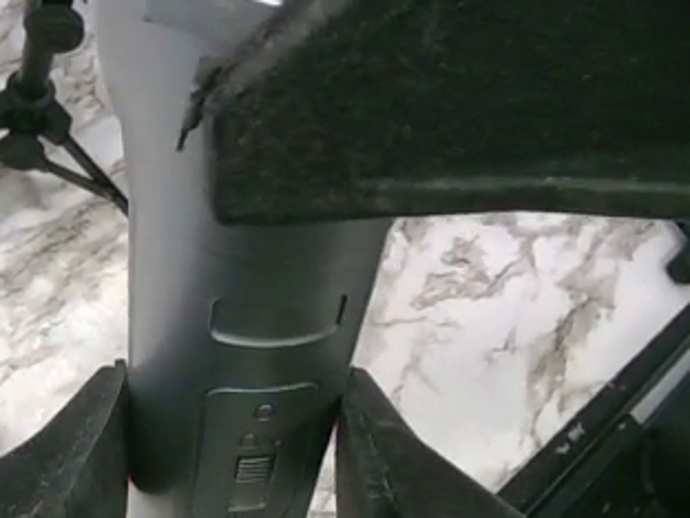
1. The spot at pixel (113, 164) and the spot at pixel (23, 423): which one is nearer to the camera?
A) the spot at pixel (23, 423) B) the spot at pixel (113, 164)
A
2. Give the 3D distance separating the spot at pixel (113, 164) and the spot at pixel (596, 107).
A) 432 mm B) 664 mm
A
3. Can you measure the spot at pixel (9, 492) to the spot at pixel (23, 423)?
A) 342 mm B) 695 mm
A
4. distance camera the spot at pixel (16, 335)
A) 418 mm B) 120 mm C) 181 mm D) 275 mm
A
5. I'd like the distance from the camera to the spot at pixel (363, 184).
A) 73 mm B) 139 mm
A
